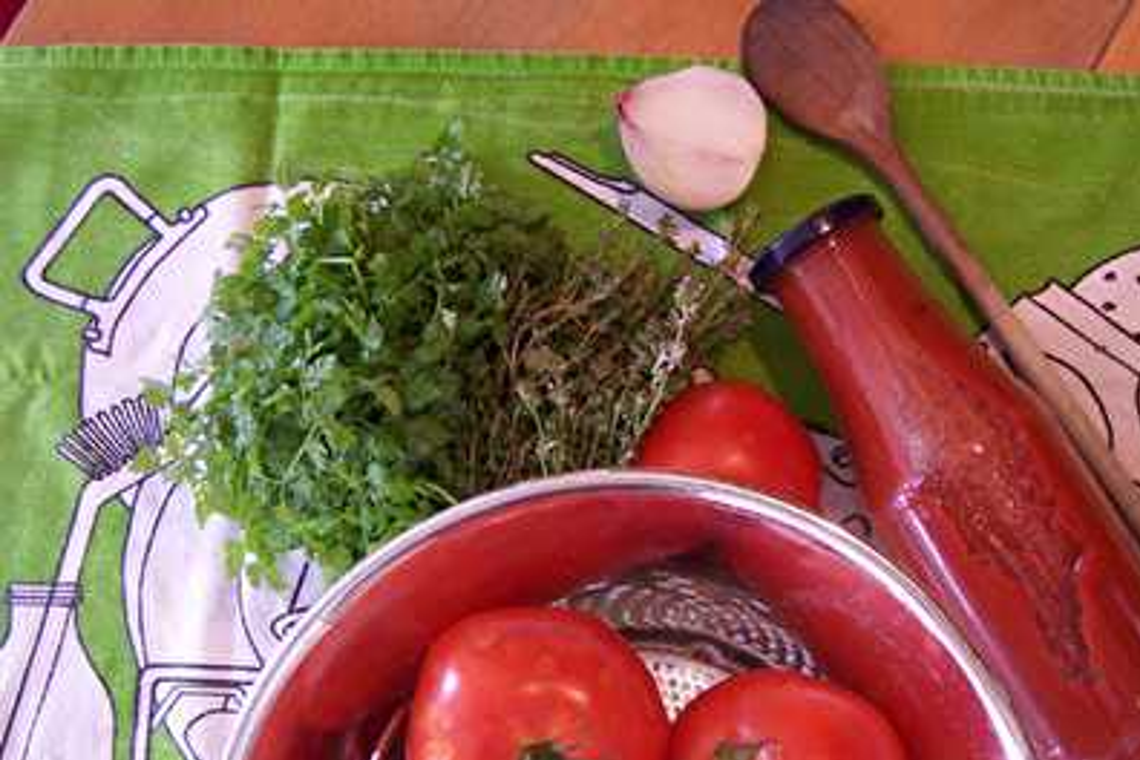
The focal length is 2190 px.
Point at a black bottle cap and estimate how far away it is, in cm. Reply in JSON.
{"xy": [810, 234], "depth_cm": 75.5}
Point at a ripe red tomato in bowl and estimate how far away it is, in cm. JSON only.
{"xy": [534, 735], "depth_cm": 64.9}
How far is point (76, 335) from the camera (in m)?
0.818
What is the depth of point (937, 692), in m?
0.684
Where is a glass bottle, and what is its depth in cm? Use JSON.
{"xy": [994, 513], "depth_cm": 75.8}
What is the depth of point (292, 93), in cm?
82.5
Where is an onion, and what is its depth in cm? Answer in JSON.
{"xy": [692, 136], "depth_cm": 79.3}
